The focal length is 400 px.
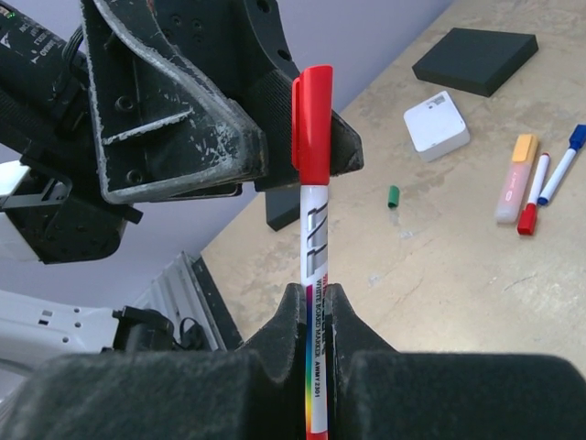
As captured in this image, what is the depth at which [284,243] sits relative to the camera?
61.2 centimetres

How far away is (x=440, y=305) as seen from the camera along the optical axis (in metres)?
0.40

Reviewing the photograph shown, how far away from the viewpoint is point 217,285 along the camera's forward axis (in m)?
0.65

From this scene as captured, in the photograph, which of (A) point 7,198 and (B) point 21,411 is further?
(A) point 7,198

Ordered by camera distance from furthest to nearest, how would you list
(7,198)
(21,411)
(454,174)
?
(454,174), (7,198), (21,411)

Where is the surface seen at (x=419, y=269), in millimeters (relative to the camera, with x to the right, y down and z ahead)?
(143, 56, 438)

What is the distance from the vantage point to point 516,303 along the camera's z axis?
352 millimetres

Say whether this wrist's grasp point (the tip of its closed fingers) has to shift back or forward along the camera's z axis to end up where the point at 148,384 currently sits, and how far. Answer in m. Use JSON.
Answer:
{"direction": "back", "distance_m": 0.114}

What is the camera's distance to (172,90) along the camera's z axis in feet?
0.46

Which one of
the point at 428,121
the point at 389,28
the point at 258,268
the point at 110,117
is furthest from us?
the point at 389,28

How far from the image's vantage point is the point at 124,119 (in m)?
0.16

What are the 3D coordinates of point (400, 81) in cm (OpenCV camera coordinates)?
(18.8, -24.2, 68.4)

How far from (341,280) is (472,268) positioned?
163 millimetres

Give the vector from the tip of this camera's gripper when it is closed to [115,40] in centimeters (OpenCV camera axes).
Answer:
(-7.8, -9.8, 1.3)

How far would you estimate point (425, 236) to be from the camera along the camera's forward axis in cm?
45.9

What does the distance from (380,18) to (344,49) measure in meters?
0.09

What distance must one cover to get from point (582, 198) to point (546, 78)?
20.5 cm

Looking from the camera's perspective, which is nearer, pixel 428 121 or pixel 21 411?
pixel 21 411

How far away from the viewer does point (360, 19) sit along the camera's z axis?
705mm

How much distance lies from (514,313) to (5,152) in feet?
2.20

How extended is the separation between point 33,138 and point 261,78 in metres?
0.15

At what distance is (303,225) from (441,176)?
16.04 inches

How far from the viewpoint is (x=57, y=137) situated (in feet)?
0.81

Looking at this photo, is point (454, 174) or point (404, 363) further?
point (454, 174)

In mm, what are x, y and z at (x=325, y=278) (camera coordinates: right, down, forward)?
(12, 21, 140)

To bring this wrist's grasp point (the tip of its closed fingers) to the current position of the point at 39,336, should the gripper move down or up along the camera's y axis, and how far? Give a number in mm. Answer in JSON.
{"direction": "down", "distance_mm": 85}

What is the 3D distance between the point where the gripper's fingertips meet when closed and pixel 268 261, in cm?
46.5
